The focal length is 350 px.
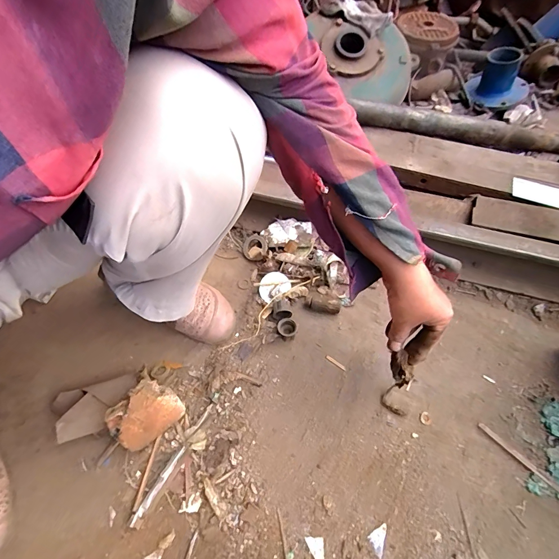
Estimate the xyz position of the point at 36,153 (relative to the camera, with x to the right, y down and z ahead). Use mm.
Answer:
(-129, -67, 183)

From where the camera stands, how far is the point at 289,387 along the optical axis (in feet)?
1.704

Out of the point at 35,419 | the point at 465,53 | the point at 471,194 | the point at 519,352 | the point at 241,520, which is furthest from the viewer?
the point at 465,53

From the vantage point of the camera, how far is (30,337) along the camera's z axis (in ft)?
1.828

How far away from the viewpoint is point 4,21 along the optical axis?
5.92 inches

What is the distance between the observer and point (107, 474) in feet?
1.460

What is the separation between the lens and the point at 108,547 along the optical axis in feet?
1.329

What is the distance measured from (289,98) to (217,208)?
107 millimetres

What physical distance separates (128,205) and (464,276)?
1.957 ft

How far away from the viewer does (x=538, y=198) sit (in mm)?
715

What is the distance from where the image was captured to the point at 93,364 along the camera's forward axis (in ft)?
1.771

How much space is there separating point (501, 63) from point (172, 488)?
3.737 ft

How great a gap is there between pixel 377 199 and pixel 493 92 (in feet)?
2.915

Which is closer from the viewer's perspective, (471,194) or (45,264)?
(45,264)

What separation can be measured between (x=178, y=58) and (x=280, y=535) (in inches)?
19.36

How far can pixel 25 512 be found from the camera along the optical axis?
1.388 ft

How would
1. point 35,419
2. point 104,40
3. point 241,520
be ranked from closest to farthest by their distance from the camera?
point 104,40
point 241,520
point 35,419

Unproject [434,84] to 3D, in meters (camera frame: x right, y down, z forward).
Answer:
(0.410, -0.515, 0.913)

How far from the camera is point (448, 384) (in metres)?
0.532

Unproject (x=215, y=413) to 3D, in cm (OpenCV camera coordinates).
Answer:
(-9.0, 19.0, 48.7)

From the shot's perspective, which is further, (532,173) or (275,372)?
(532,173)

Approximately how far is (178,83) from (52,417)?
0.489 meters

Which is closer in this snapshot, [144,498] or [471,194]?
[144,498]
